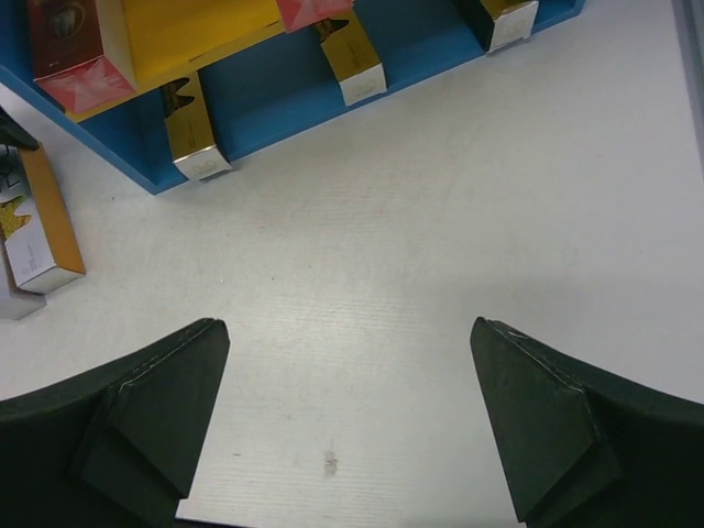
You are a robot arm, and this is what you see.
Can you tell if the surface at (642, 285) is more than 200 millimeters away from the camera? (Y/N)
Y
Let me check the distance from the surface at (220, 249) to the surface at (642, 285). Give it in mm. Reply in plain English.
From the surface at (220, 249) to the surface at (642, 285) it is 400 millimeters.
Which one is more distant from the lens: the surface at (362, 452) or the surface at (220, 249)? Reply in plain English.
Depth comparison of the surface at (362, 452) and the surface at (220, 249): the farther is the surface at (220, 249).
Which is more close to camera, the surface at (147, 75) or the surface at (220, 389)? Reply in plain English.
In this photo, of the surface at (147, 75) and the surface at (220, 389), the one closer to the camera is the surface at (147, 75).
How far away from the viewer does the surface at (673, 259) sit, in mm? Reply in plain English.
The camera is separated from the surface at (673, 259) by 378 millimeters.
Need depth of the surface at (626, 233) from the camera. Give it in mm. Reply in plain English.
The camera depth at the surface at (626, 233) is 390 millimeters.
